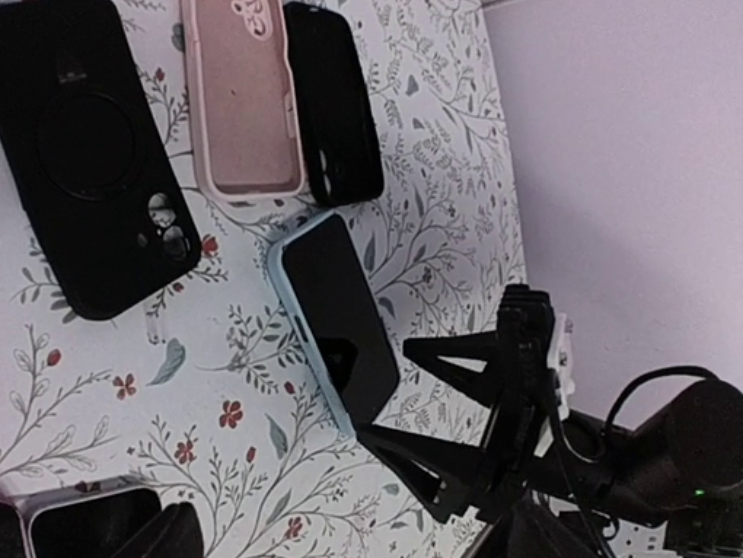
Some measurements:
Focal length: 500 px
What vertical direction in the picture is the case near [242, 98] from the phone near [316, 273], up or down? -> up
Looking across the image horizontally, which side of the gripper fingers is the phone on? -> left
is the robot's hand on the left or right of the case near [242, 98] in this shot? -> right
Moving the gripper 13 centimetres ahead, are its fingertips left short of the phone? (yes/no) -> yes
